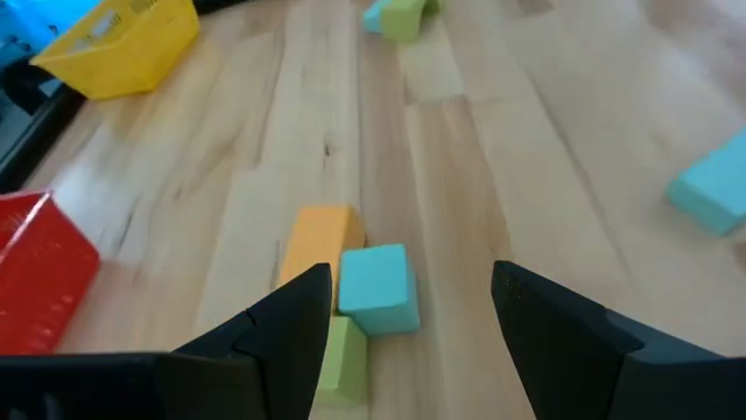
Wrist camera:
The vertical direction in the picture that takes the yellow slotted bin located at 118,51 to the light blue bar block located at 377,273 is down.
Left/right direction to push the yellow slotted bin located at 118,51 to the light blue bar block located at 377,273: right.
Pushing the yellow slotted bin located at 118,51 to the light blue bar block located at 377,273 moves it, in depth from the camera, closer
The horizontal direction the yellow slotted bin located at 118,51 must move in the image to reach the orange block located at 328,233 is right.
